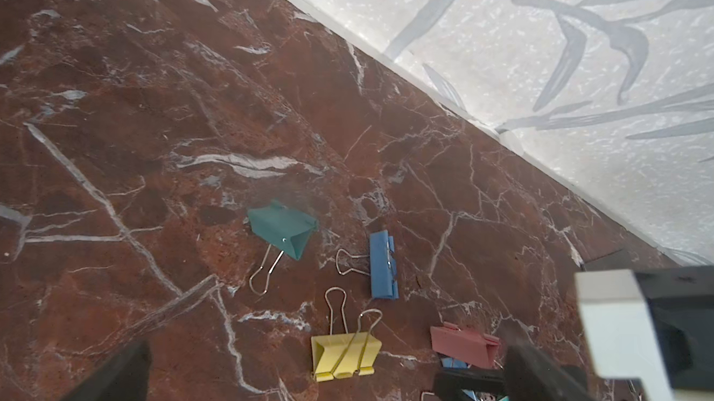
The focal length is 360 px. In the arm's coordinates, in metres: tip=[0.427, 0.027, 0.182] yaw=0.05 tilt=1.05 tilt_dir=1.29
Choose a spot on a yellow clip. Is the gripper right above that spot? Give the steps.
Yellow clip: at (335, 363)
Where the gripper would land: (189, 366)
Error right in the image ≈ 0.098 m
Error up in the image ≈ 0.001 m
Image right, in the arm's axes = (cos(yaw), sin(yaw)) = (cos(0.05), sin(0.05)) = (0.999, 0.050)
Image up, in the arm's axes = (-sin(yaw), cos(yaw)) = (-0.050, 0.999)
Move = error right × image right + error up × image up = 0.098 × (0.999, 0.050) + 0.001 × (-0.050, 0.999) = (0.098, 0.006) m
Goal = tip + move = (0.427, 0.027) + (0.098, 0.006) = (0.525, 0.033) m
Distance to move = √(0.098² + 0.006²) = 0.098 m
Lined up (within 0.02 m)? 0.098 ≥ 0.02, so no
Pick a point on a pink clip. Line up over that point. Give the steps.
Pink clip: at (471, 346)
Where the gripper would land: (189, 366)
Error right in the image ≈ 0.210 m
Error up in the image ≈ 0.012 m
Image right, in the arm's axes = (cos(yaw), sin(yaw)) = (cos(0.05), sin(0.05)) = (0.999, 0.050)
Image up, in the arm's axes = (-sin(yaw), cos(yaw)) = (-0.050, 0.999)
Move = error right × image right + error up × image up = 0.210 × (0.999, 0.050) + 0.012 × (-0.050, 0.999) = (0.209, 0.022) m
Goal = tip + move = (0.427, 0.027) + (0.209, 0.022) = (0.636, 0.049) m
Distance to move = √(0.209² + 0.022²) = 0.210 m
Lined up before moving (within 0.02 m)? 0.210 ≥ 0.02, so no
